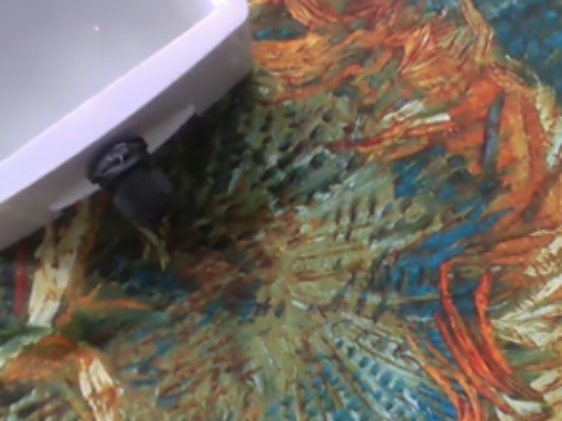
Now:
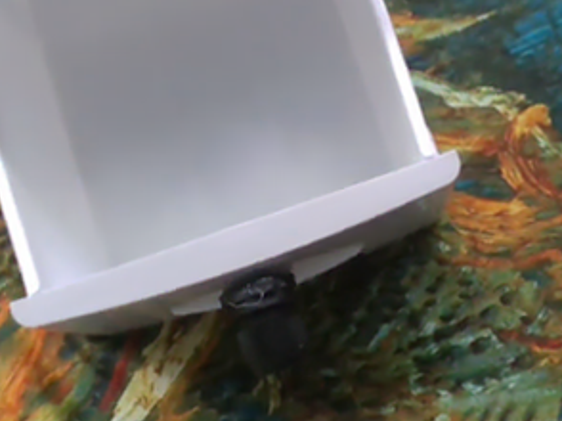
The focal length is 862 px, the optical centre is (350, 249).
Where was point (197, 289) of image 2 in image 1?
[65, 176]
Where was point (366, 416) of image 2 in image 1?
[243, 246]
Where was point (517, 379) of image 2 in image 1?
[354, 178]
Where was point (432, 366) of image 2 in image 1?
[285, 189]
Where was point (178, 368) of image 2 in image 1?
[72, 257]
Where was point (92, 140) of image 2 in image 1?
out of view
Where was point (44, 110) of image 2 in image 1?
out of view
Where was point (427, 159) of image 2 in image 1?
[219, 7]
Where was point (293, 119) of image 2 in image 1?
[98, 18]
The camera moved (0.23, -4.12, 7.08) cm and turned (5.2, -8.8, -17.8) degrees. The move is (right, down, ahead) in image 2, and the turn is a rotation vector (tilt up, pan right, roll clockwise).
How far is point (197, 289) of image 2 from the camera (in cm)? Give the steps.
Same point in image 1: (65, 176)
Lens distortion: small
With the camera's turn undone = (65, 176) rotated by (-5.2, 8.8, 17.8) degrees = (228, 194)
Disparity in y = 194 − 289 = -95 px
Pixels from centre = 194 − 249 = -55 px
Depth = (focal length × move down − pixels from centre × move ahead) / disparity = (862 × (-4.12) − (-55) × 7.08) / (-95) = (-3551.44 − (-389.4)) / (-95) = -3162.04 / (-95) = 33.3 cm
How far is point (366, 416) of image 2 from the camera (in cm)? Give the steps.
Same point in image 1: (243, 246)
Lens distortion: small
With the camera's turn undone = (243, 246) rotated by (-5.2, 8.8, 17.8) degrees = (368, 311)
Disparity in y = 311 − 416 = -105 px
Pixels from centre = 311 − 249 = 62 px
Depth = (focal length × move down − pixels from centre × move ahead) / disparity = (862 × (-4.12) − 62 × 7.08) / (-105) = (-3551.44 − 438.96) / (-105) = -3990.4 / (-105) = 38.0 cm
